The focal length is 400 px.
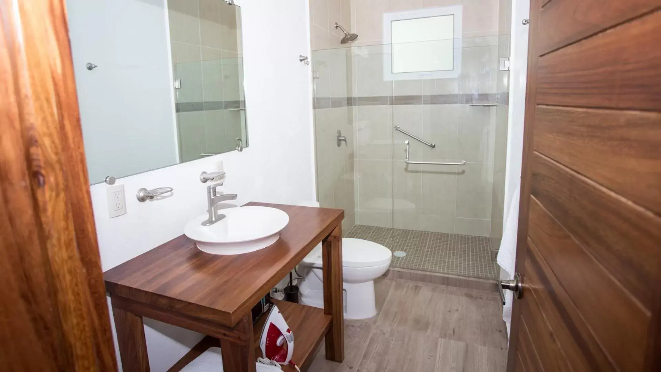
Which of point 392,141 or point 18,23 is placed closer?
point 18,23

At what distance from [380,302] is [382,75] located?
210 cm

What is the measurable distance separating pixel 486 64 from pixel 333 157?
4.93 feet

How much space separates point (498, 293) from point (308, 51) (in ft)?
7.17

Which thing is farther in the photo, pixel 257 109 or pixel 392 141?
pixel 392 141

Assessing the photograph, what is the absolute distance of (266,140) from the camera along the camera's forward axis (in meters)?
2.34

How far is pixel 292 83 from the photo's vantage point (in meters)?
2.66

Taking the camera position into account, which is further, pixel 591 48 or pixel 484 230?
pixel 484 230

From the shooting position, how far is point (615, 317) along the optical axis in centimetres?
55

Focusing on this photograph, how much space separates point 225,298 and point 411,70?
314 centimetres

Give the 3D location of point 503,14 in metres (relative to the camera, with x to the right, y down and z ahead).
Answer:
(1.35, -1.33, 3.10)

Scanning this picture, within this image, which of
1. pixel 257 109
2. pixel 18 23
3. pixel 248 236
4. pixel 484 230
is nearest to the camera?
pixel 18 23

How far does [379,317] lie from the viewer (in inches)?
99.7

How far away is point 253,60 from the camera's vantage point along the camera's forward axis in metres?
2.17

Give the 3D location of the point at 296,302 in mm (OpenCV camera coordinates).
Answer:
(-207, 711, 2416)

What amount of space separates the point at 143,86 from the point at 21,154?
41.7 inches

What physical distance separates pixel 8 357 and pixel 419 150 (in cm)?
346

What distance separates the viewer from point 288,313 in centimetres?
208

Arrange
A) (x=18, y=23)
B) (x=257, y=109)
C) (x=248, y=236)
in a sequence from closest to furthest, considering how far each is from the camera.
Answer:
(x=18, y=23) → (x=248, y=236) → (x=257, y=109)

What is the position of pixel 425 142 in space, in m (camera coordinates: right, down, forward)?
(0.88, -0.41, 3.68)

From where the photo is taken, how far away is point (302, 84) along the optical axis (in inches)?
112

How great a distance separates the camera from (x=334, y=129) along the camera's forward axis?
340cm

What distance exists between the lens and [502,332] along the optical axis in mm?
2312
